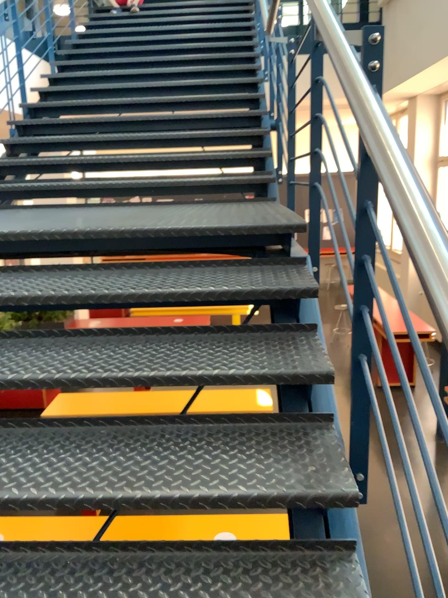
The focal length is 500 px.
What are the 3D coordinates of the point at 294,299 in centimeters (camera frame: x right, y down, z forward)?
(24, 2, 173)

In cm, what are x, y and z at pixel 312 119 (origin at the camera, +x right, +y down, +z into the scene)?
(38, -72, 210)

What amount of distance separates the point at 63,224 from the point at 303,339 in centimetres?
107

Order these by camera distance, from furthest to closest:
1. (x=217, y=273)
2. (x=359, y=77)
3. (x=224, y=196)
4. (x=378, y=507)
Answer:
(x=378, y=507), (x=224, y=196), (x=217, y=273), (x=359, y=77)

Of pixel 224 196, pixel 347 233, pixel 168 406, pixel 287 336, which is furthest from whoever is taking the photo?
pixel 224 196

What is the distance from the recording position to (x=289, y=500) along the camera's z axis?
1.11 metres

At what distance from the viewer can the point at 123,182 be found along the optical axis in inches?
135

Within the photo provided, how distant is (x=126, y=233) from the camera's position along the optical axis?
6.28ft

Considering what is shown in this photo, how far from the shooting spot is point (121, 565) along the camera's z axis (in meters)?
1.14

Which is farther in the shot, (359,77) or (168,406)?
(168,406)

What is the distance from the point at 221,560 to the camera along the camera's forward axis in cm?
113

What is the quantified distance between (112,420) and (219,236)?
2.65 feet

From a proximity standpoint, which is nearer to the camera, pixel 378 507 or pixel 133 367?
pixel 133 367

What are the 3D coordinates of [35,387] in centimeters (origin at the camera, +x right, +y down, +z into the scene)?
(-53, 27, 141)

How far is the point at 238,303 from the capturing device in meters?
1.76

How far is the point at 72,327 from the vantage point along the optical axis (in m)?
1.73

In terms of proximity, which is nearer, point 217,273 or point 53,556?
point 53,556

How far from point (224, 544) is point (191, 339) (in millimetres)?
635

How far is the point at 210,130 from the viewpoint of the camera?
13.1 ft

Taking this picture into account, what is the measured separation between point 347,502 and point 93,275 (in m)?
1.07

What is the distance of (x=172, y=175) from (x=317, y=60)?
1678 millimetres

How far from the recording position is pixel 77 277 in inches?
66.9

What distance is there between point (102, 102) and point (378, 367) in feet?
13.4
